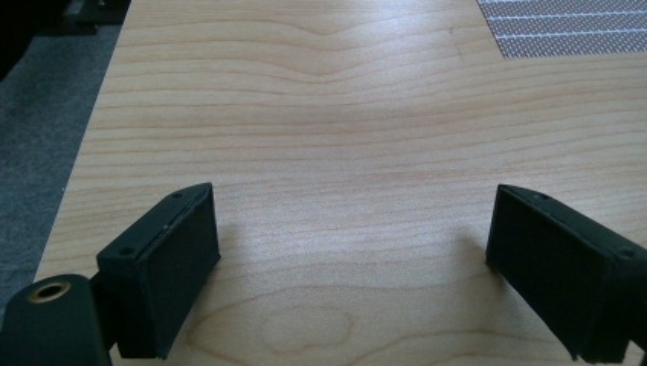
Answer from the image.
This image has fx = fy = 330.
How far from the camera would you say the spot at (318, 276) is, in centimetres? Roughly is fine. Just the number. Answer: 10
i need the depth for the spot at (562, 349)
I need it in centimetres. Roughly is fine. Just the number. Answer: 9
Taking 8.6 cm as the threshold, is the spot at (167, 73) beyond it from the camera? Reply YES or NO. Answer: YES
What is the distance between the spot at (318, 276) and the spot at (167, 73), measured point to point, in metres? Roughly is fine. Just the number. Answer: 0.10
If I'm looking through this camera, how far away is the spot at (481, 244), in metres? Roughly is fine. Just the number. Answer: 0.10
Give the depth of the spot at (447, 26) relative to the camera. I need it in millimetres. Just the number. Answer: 149
